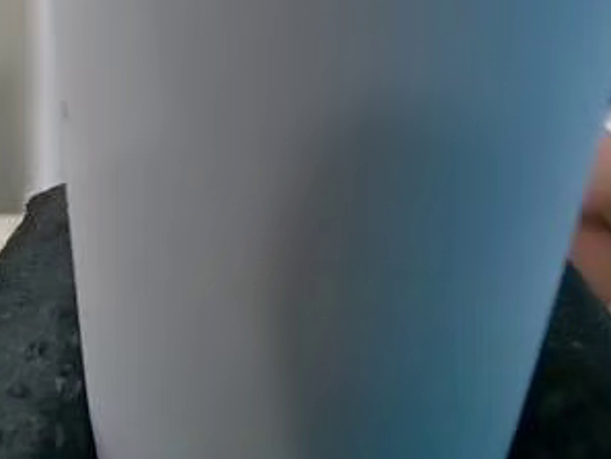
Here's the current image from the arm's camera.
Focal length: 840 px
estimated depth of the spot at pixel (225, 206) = 7 centimeters
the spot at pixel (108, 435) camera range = 6 centimeters
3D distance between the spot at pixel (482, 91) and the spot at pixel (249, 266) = 2 centimeters
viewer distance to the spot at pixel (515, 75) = 7 centimeters
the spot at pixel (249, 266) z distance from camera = 7 centimeters
